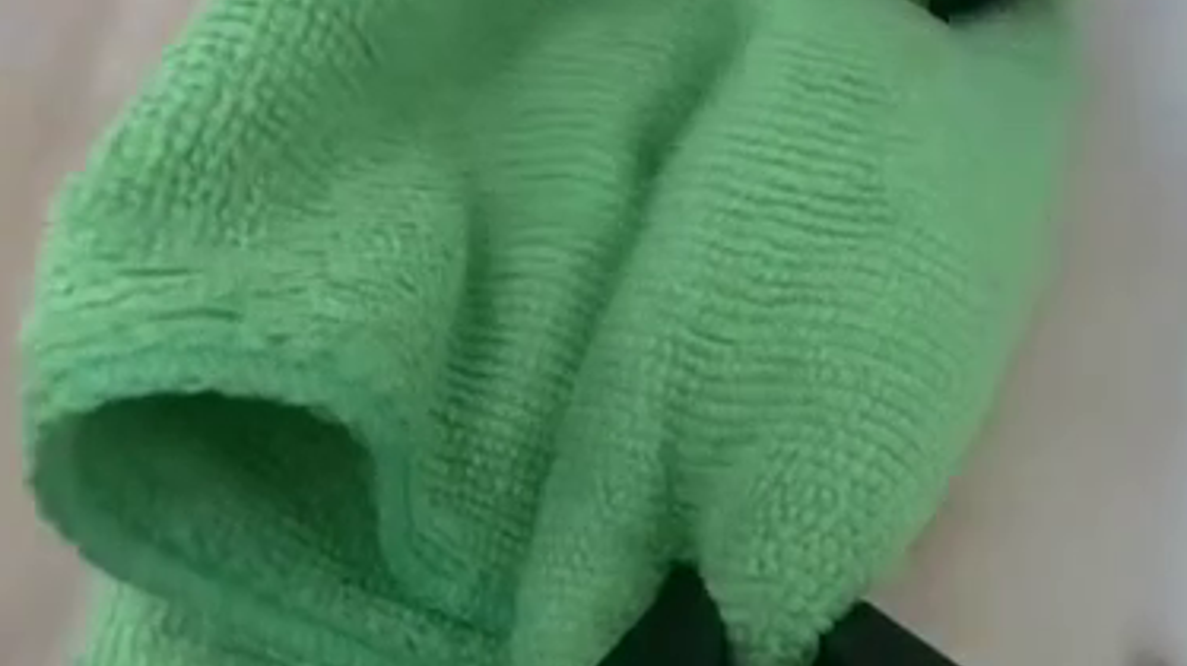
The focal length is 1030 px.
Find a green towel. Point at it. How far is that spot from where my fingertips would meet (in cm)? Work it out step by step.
Where the fingertips would meet: pixel (748, 628), depth ≈ 11.0 cm
Green towel: pixel (775, 553), depth ≈ 9.7 cm
Ahead = object depth - fingertip depth = 9.7 - 11.0 = -1.3 cm
Right of the fingertips ≈ 0.1 cm
Down from the fingertips ≈ -0.9 cm
Distance = √(ahead² + right² + down²) = √((-1.3)² + 0.1² + (-0.9)²) = 1.6 cm
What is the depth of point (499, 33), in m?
0.121
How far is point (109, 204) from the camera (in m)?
0.097
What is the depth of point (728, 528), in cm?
10.0
